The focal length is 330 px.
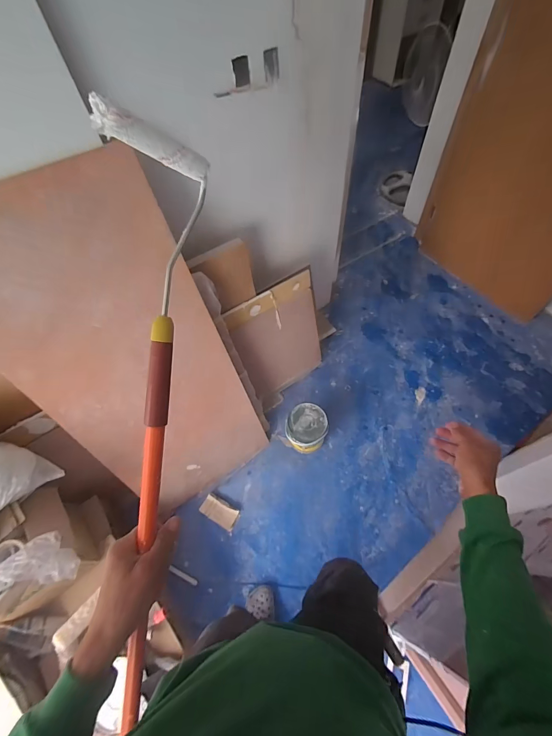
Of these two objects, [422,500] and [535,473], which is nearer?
[535,473]

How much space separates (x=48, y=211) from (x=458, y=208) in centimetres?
185.3

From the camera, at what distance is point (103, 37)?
0.615 m

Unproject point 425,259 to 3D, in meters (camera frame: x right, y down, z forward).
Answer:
(0.909, -0.661, 1.932)

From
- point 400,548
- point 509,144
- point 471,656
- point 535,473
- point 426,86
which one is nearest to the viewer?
point 471,656

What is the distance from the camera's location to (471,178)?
159.5 cm

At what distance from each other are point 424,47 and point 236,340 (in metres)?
1.992

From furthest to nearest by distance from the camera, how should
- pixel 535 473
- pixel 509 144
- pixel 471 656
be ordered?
pixel 509 144 → pixel 535 473 → pixel 471 656

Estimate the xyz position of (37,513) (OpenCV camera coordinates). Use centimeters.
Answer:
(-66.8, 40.7, 95.3)

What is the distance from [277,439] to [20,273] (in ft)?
3.594

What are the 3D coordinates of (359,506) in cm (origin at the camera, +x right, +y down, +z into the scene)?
(34.4, 56.3, 135.2)

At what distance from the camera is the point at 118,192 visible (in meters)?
0.776

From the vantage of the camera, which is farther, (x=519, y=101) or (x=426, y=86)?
(x=426, y=86)

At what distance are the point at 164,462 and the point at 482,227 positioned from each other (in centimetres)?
188.3

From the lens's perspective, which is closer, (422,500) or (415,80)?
(422,500)

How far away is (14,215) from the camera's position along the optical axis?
710 mm

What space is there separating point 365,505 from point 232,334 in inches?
34.83

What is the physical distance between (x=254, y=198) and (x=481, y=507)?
42.07 inches

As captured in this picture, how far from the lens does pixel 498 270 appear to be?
1663mm

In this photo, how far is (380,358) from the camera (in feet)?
5.526

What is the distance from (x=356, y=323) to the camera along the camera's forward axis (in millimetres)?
1807

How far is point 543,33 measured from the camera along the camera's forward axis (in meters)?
1.150

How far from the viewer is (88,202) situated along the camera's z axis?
767 millimetres
